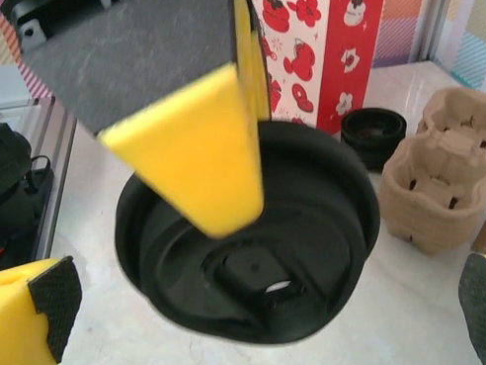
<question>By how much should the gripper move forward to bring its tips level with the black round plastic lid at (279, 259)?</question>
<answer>About 22 mm along the axis.</answer>
